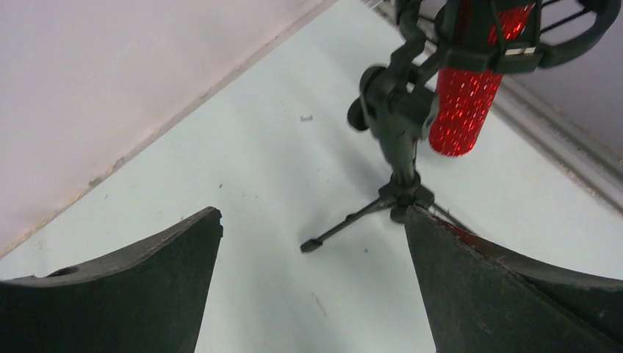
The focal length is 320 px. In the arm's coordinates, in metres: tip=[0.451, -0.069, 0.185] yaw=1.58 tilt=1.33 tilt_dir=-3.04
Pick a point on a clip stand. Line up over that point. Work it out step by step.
Clip stand: pixel (394, 109)
Spot straight below the gripper: (378, 266)
Gap right in the picture ~ 0.044 m
Gap up in the picture ~ 0.036 m
Picture right, in the arm's axes = (cos(yaw), sin(yaw)) = (cos(1.58), sin(1.58)) = (-0.009, 1.000)
Picture up, in the arm's axes = (-sin(yaw), cos(yaw)) = (-1.000, -0.009)
Move = gap right * picture right + gap up * picture up = 0.044 * (-0.009, 1.000) + 0.036 * (-1.000, -0.009) = (-0.036, 0.044) m
Target = tip + move = (0.451, -0.069) + (-0.036, 0.044) = (0.415, -0.025) m
Length of the move = sqrt((-0.036)**2 + 0.044**2) = 0.057 m
Lined up before the move (within 0.02 m)? 0.057 >= 0.02, so no
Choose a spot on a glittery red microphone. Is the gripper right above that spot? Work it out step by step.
Glittery red microphone: pixel (466, 87)
Spot straight below the gripper: (378, 266)
Gap right in the picture ~ 0.084 m
Gap up in the picture ~ 0.081 m
Picture right, in the arm's axes = (cos(yaw), sin(yaw)) = (cos(1.58), sin(1.58)) = (-0.009, 1.000)
Picture up, in the arm's axes = (-sin(yaw), cos(yaw)) = (-1.000, -0.009)
Move = gap right * picture right + gap up * picture up = 0.084 * (-0.009, 1.000) + 0.081 * (-1.000, -0.009) = (-0.082, 0.083) m
Target = tip + move = (0.451, -0.069) + (-0.082, 0.083) = (0.369, 0.014) m
Length of the move = sqrt((-0.082)**2 + 0.083**2) = 0.117 m
Lined up (within 0.02 m)? 0.117 >= 0.02, so no
